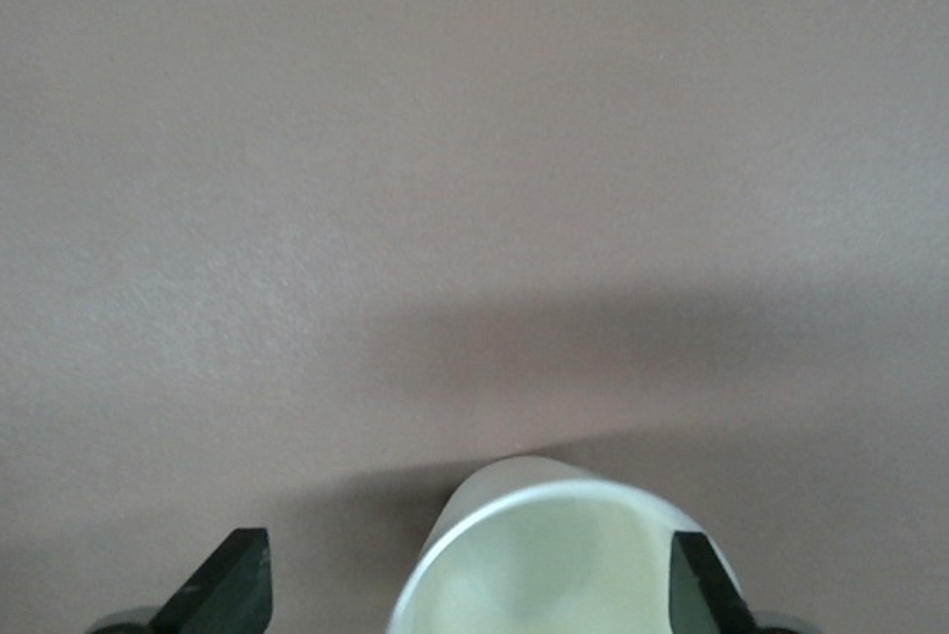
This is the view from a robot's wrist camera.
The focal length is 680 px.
left/right distance from the fingertips to the cup seen at <532, 620>
Measure in mm. No need to be exact.

right: 17

Report the distance the cup seen at <532, 620> lies ahead of the fingertips along the gripper's heading. Measure in mm. No need to be exact. Number only.

49

